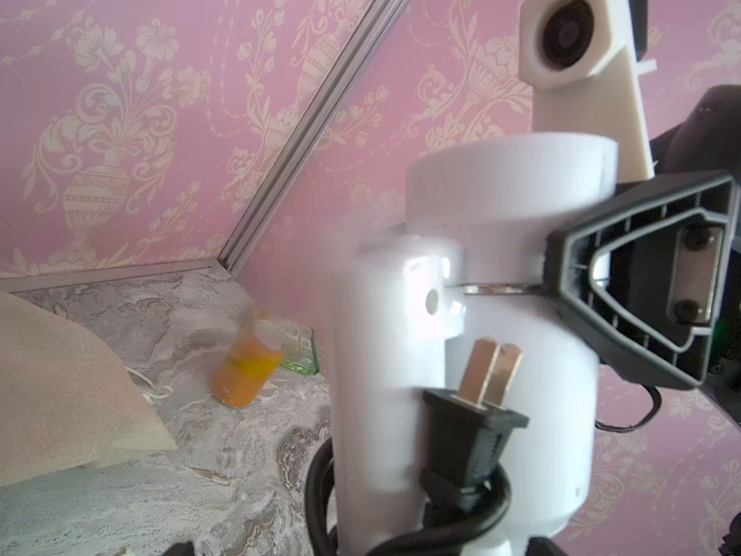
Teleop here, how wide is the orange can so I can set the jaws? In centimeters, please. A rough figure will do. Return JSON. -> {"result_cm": 6}
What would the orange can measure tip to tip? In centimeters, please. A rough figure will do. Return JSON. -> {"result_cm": 12}
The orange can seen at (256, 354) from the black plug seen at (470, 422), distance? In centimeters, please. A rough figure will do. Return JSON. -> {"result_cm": 45}
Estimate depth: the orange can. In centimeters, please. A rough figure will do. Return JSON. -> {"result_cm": 51}
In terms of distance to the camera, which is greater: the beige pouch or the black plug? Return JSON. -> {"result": "beige pouch"}
